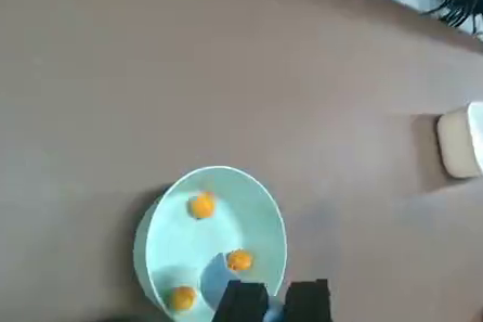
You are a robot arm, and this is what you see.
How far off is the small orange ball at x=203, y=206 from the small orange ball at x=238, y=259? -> About 0.054 meters.
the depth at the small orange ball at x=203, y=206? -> About 0.335 meters.
